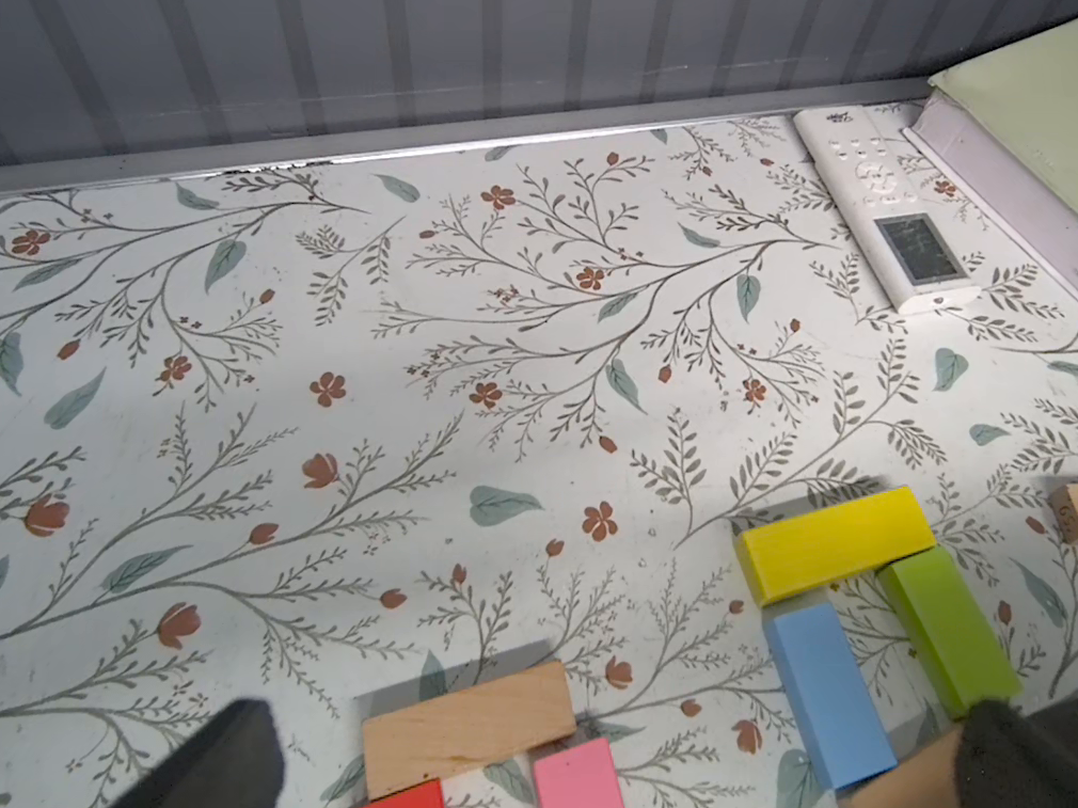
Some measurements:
> How long does the plain tan block located at (x=476, y=726) measure from end to end?
2.9 inches.
> I want to know how far the plain tan block located at (x=476, y=726) is from the camera.
10.4 inches.
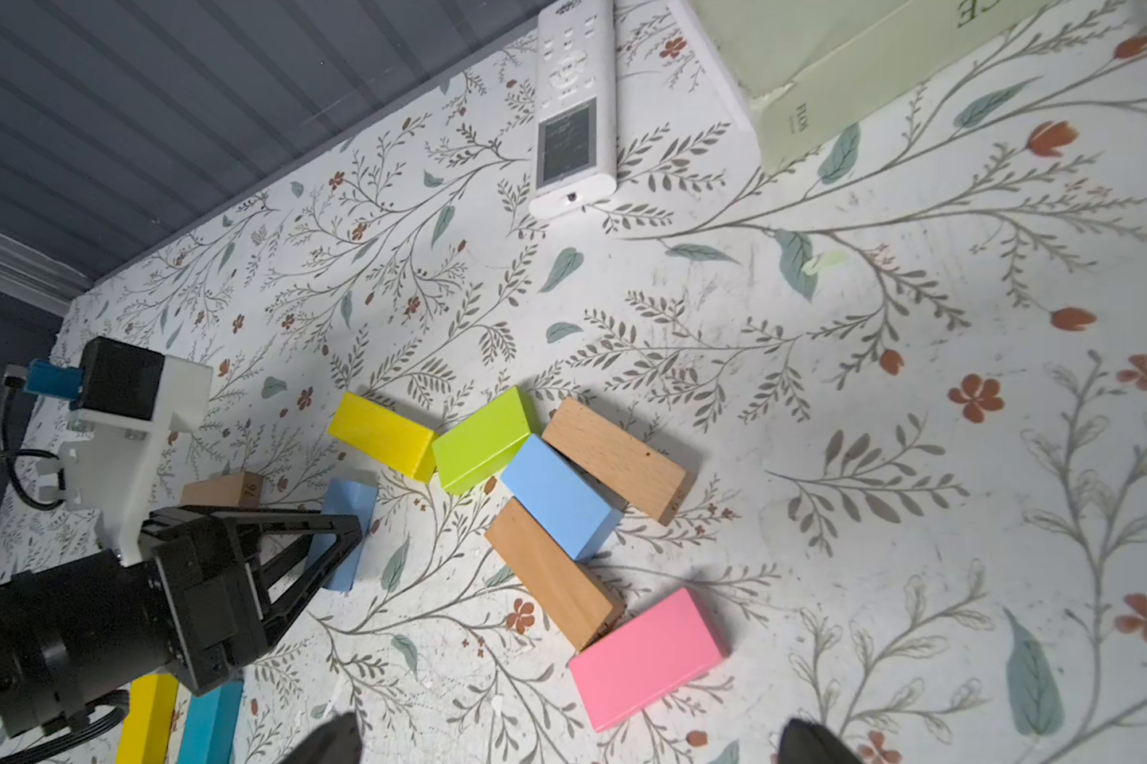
> How long does the green block located at (x=474, y=450) measure from end to end?
2.5 inches.
> I want to know how far the remote control is from the camera.
13.5 inches.
